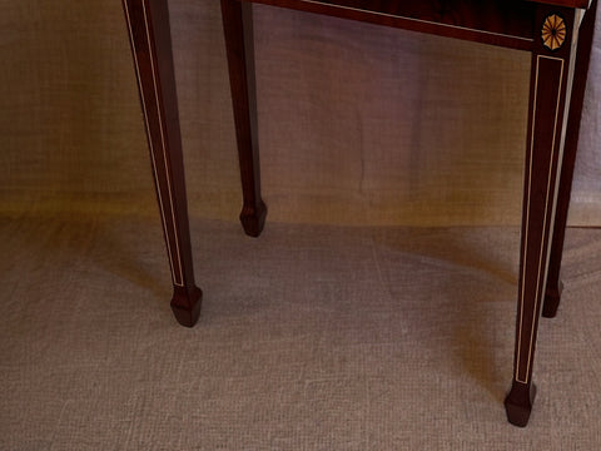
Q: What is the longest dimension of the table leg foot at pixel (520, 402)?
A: approx. 0.2 feet
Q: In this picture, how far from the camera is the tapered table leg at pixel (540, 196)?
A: approx. 5.9 feet
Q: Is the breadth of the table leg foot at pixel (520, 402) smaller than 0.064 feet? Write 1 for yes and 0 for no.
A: 0
